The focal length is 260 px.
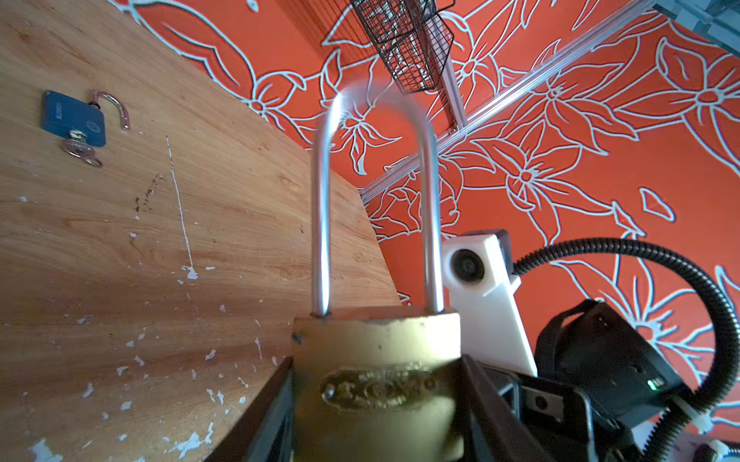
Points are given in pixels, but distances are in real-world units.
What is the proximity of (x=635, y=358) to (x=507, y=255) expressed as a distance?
0.102 metres

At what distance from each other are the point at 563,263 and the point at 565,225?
0.091m

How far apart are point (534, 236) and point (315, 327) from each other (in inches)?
28.87

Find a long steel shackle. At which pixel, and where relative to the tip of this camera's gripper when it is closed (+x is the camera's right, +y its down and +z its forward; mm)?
(320, 224), offset (-18, -50, -4)

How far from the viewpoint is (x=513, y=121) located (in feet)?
2.560

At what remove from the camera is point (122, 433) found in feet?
0.562

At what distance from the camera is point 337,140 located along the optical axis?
0.712 meters

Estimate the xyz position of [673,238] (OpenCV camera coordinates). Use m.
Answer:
(0.636, 0.033, 0.553)

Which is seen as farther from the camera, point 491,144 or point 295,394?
point 491,144

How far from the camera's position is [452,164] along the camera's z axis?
83.5cm

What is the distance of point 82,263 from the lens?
195 millimetres

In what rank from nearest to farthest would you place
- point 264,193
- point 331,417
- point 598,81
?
point 331,417
point 264,193
point 598,81

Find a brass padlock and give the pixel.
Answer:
(376, 348)

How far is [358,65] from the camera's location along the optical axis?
22.47 inches

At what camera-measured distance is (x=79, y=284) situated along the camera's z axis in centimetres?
18.8

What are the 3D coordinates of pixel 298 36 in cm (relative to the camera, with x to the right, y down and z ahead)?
(-14.6, -32.4, 48.5)

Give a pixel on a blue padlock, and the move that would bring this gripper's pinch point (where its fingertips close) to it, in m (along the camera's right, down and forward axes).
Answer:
[74,118], offset (-0.264, -0.136, 0.133)

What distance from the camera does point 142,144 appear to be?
0.284m

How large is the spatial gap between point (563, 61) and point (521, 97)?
0.448 feet

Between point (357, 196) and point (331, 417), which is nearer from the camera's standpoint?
point (331, 417)
